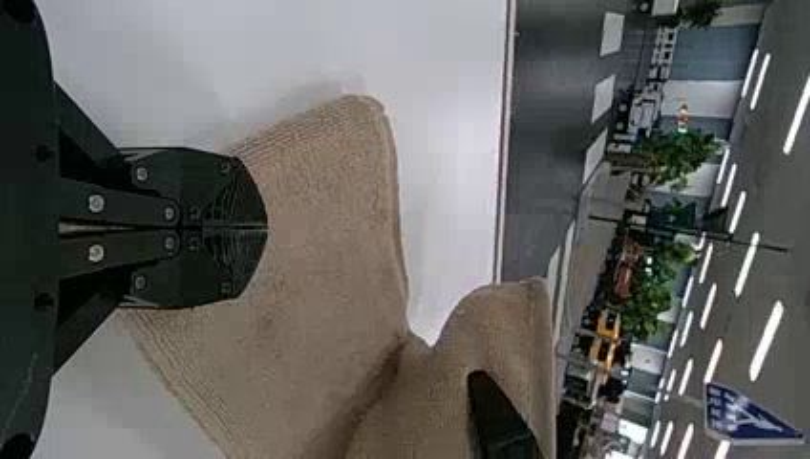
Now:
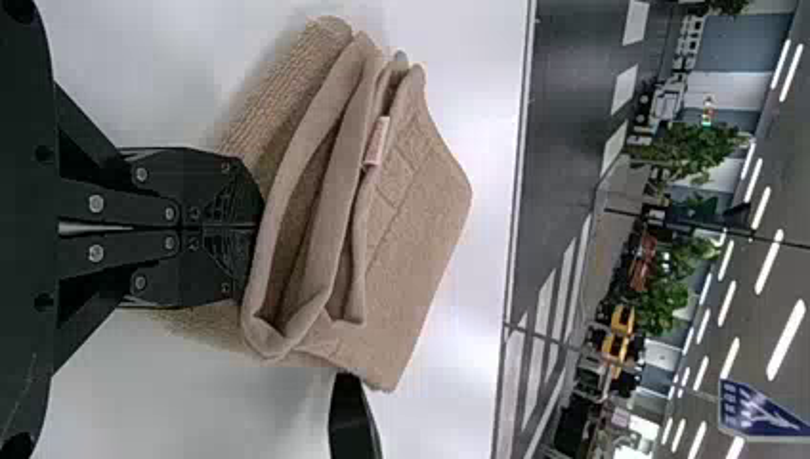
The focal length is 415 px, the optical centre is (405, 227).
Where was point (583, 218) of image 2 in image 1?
[567, 226]
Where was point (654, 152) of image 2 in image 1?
[634, 159]
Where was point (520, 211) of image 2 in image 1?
[505, 220]
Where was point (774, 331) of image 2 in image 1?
[754, 333]
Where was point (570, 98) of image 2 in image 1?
[550, 108]
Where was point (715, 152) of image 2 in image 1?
[692, 158]
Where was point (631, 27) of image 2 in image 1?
[608, 39]
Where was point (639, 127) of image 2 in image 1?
[618, 134]
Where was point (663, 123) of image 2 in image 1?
[642, 131]
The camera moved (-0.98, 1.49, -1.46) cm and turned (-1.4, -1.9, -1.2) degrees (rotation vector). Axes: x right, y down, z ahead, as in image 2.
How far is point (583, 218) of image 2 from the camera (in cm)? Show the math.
Same point in image 1: (567, 226)
Lens distortion: small
With the camera's turn undone = (567, 226) rotated by (1.4, 1.9, 1.2) degrees = (583, 219)
Disparity in y = 219 − 218 = 1 px, too small to triangulate
Estimated depth ≈ 573.6 cm
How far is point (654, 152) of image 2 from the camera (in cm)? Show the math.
Same point in image 1: (634, 159)
Lens distortion: small
With the camera's turn undone = (634, 159) rotated by (1.4, 1.9, 1.2) degrees = (655, 152)
Disparity in x = 655 − 654 = 1 px, too small to triangulate
Estimated depth ≈ 773.5 cm
